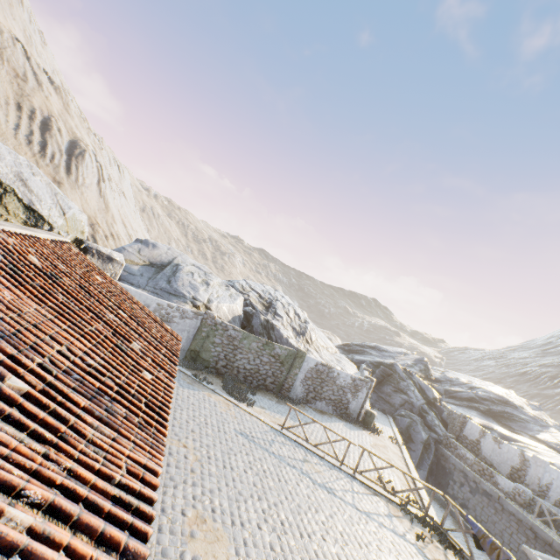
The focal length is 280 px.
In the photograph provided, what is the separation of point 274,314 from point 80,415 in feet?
75.0

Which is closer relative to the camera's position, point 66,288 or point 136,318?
point 66,288

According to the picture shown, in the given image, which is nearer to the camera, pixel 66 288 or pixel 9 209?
pixel 66 288

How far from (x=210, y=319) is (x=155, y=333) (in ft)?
30.6

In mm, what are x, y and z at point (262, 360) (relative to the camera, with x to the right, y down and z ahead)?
(-1114, 4973, 17391)

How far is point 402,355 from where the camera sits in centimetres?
3634

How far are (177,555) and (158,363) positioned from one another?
3.79m

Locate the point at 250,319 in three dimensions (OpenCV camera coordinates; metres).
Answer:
(-2.20, 2.99, 21.03)

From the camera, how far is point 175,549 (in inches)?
223

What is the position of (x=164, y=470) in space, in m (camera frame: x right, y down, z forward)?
(-3.11, 5.14, 7.57)

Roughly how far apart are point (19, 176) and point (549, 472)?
33763 mm

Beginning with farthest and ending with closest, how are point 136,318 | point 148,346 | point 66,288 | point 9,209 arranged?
point 9,209 → point 136,318 → point 148,346 → point 66,288

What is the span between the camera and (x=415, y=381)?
2816 centimetres

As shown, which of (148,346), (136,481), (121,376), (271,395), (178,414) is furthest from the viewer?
(271,395)

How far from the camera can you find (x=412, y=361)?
3400 cm

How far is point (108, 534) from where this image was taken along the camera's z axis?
6.97 feet

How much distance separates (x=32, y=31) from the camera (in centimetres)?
4878

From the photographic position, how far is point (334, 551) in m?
7.41

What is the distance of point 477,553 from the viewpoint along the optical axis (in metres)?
16.6

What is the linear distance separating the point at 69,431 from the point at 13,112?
1698 inches

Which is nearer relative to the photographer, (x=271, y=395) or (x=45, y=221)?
(x=45, y=221)

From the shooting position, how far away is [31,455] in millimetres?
2172

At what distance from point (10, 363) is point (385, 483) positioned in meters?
14.7
